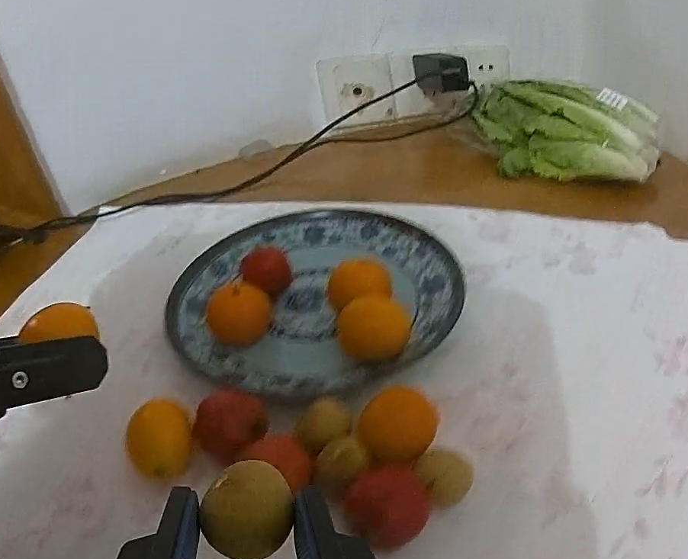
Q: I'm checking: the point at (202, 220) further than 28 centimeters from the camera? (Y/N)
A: Y
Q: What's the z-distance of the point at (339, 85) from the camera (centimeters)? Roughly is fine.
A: 53 centimeters
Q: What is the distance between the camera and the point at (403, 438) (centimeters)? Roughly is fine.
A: 18 centimeters
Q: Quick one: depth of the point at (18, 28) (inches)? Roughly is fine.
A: 14 inches
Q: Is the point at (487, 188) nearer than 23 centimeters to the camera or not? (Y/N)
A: N
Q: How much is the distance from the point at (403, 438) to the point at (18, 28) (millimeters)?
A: 526 millimeters
